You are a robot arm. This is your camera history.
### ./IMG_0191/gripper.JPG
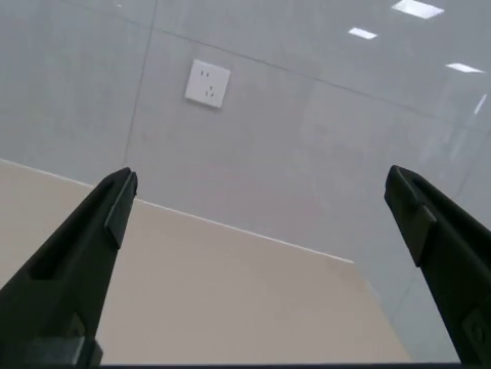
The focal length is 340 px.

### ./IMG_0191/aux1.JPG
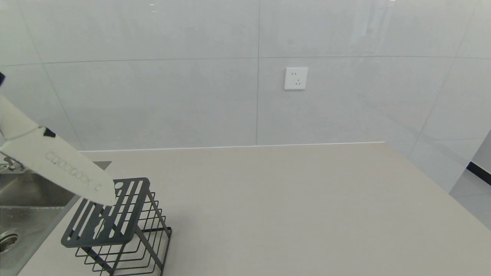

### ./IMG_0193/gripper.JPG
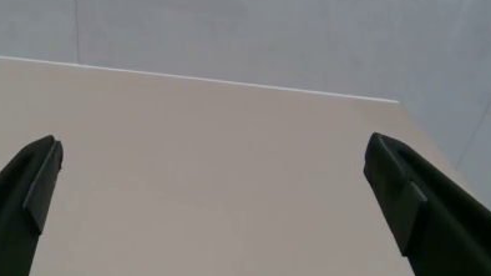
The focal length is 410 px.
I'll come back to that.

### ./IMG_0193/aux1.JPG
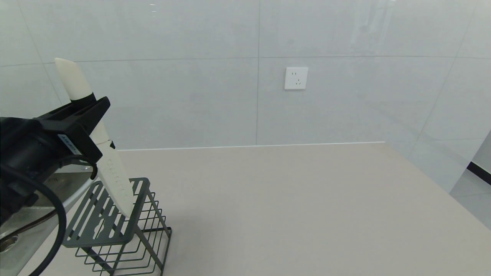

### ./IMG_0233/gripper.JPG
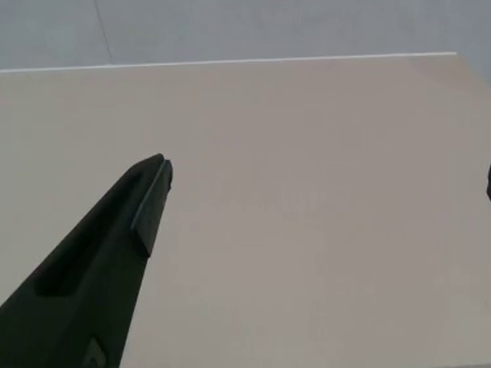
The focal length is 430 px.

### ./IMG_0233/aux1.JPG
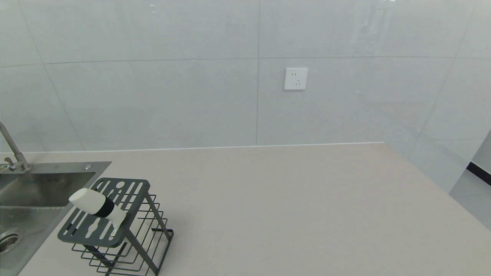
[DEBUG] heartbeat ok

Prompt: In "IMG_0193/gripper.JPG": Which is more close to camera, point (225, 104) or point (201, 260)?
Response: Point (201, 260).

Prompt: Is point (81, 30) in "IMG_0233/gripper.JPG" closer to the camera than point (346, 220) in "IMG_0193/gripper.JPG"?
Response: Nope.

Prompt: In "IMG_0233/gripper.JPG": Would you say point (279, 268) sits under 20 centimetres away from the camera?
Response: Nope.

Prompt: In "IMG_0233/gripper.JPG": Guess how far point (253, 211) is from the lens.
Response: 43.6 centimetres.

